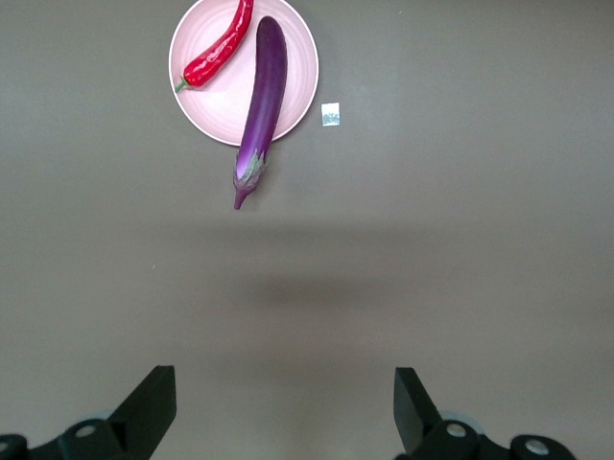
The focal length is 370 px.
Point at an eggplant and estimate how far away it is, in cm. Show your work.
Pixel: (271, 55)
Opposite edges: (249, 194), (277, 21)
Apparent size = sqrt((277 - 249)**2 + (194 - 21)**2) = 175 px
True size ~ 22.0 cm
Depth = focal length * true size / apparent size = 370 * 22.0 / 175 = 46.5 cm
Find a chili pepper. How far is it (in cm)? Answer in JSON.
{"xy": [209, 61], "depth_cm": 47.8}
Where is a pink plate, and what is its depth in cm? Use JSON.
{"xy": [216, 107], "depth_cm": 51.5}
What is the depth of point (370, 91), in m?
0.51
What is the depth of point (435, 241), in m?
0.55
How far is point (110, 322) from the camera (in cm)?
58.9
